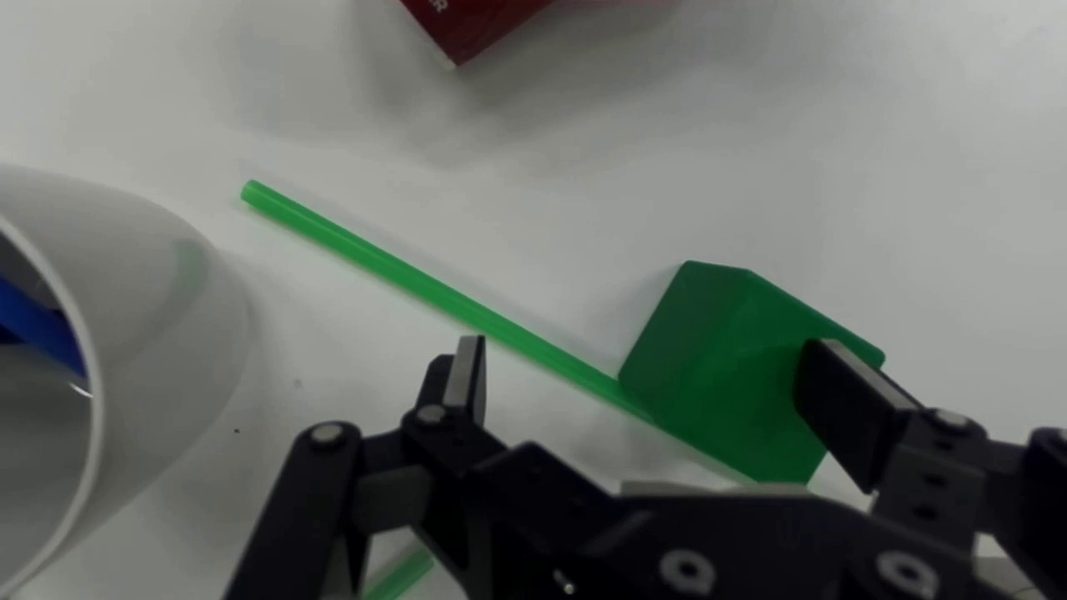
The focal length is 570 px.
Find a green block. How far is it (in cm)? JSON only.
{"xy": [705, 376], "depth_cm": 15.8}
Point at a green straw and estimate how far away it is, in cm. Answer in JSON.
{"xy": [279, 207], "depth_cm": 18.9}
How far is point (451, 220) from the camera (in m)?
0.20
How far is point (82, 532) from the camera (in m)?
0.11
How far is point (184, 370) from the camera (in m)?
0.14
